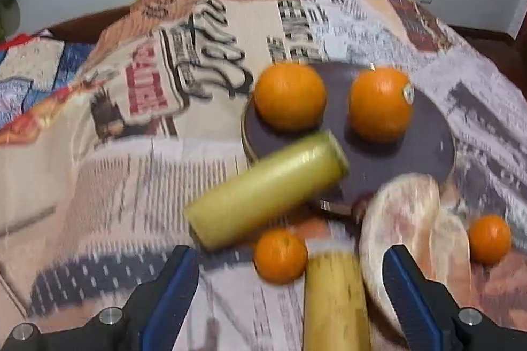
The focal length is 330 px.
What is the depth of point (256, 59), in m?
0.387
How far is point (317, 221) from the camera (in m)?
0.234
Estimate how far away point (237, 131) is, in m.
0.285
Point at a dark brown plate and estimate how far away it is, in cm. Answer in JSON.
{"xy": [426, 148], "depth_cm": 28.6}
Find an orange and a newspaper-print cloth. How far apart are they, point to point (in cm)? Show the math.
Orange: pixel (289, 97), depth ≈ 26.5 cm
Newspaper-print cloth: pixel (87, 181), depth ≈ 24.0 cm
Gap across the image ≈ 18.5 cm
Depth gap = 26.5 − 24.0 = 2.5 cm
Straight-line distance = √(gap across the image² + depth gap²) = √(18.5² + 2.5²) = 18.7 cm
